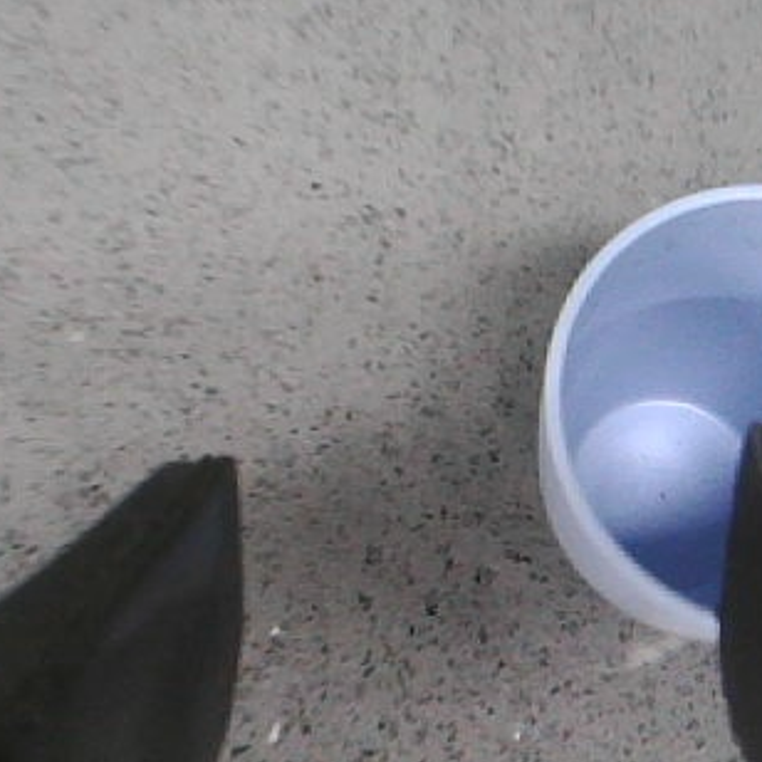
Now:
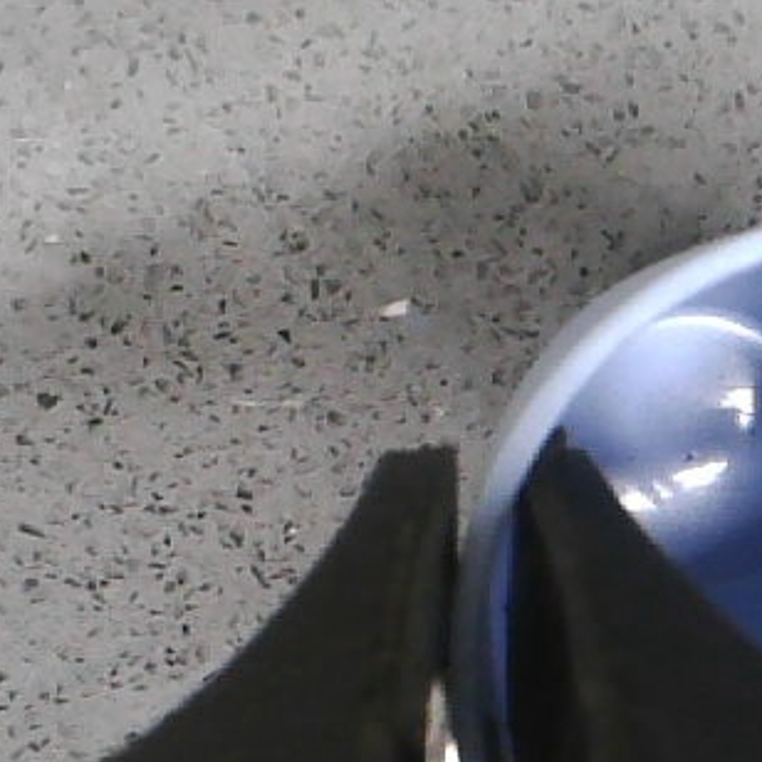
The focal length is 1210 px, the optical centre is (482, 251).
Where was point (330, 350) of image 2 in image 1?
out of view
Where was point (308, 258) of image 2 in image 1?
out of view
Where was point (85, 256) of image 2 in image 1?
out of view
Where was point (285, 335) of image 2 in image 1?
out of view
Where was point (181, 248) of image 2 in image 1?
out of view
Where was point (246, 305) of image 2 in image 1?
out of view
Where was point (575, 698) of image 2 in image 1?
on the gripper
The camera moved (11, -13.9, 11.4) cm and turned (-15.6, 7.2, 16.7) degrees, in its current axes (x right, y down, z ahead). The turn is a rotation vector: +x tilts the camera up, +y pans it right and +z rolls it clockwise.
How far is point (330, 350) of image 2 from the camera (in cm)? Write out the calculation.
Same point in image 1: out of view, so can't triangulate
Depth ≈ 21.2 cm
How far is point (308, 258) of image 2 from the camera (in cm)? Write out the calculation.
Same point in image 1: out of view, so can't triangulate
Depth ≈ 21.3 cm
